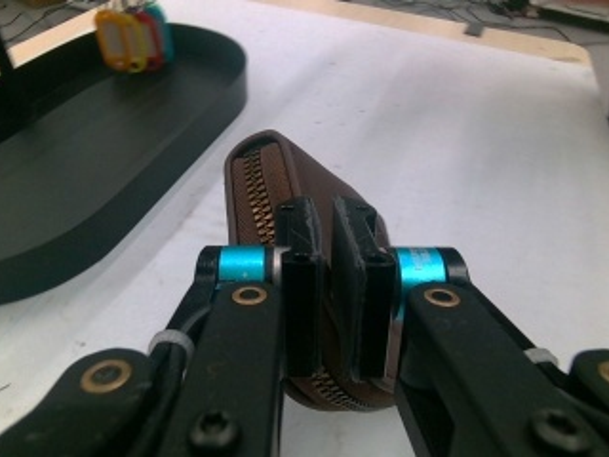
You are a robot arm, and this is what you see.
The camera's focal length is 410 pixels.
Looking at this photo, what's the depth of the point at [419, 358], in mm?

72

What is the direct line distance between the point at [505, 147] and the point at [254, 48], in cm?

25.3

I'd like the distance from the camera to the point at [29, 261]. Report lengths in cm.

18.7

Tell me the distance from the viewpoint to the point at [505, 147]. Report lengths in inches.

12.6

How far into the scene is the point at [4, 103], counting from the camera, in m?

0.287

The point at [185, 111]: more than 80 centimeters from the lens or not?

No

